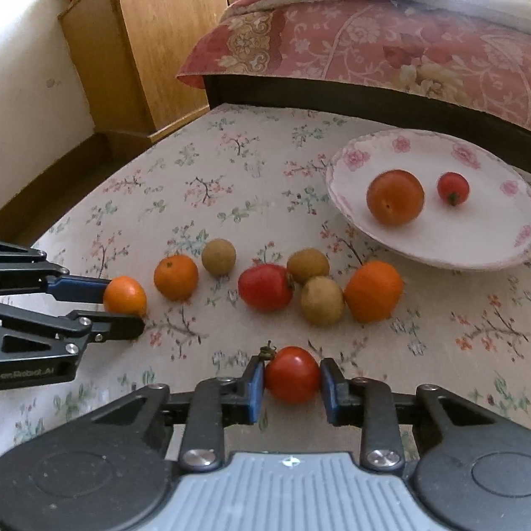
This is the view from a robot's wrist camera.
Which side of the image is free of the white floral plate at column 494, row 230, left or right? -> Left
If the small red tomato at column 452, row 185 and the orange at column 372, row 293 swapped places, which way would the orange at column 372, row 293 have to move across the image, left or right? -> Right
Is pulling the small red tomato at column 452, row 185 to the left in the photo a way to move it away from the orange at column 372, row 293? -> No
